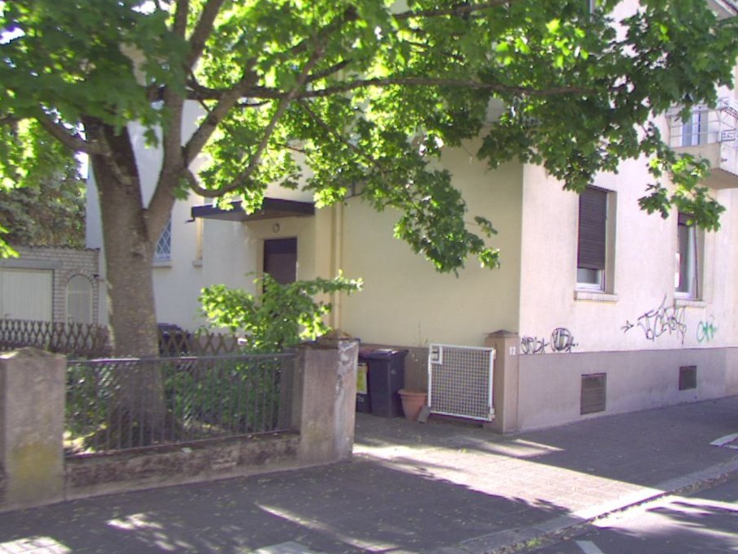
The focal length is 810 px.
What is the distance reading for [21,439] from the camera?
548 centimetres

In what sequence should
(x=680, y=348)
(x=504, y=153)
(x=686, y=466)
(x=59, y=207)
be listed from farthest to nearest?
(x=59, y=207) > (x=680, y=348) > (x=504, y=153) > (x=686, y=466)

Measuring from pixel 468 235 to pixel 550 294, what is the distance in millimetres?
2057

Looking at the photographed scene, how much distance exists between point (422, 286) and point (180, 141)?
5.78 meters

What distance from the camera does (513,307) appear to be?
1068 centimetres

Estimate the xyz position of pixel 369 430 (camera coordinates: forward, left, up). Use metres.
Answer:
(9.89, 0.00, -1.83)

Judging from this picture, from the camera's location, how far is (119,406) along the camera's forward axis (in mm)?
6507

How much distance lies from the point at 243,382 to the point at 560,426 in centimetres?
486

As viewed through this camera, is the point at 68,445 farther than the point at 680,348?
No

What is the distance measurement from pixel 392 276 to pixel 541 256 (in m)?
2.26

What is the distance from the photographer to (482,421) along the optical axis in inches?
425

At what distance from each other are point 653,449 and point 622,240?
3919 mm

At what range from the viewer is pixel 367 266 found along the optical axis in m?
12.4

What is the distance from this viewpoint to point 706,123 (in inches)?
610

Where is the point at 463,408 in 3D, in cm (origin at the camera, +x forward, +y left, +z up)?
(1086, -125, -170)

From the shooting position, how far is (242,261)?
13754 millimetres

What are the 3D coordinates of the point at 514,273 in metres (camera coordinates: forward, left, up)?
(10.69, -1.88, 0.04)

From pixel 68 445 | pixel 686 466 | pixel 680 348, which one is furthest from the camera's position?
pixel 680 348

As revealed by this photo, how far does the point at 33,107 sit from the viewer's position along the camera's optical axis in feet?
15.9

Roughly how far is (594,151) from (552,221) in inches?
82.2

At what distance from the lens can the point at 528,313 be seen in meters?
10.7

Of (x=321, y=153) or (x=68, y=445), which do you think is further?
(x=321, y=153)

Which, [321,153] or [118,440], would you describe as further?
[321,153]
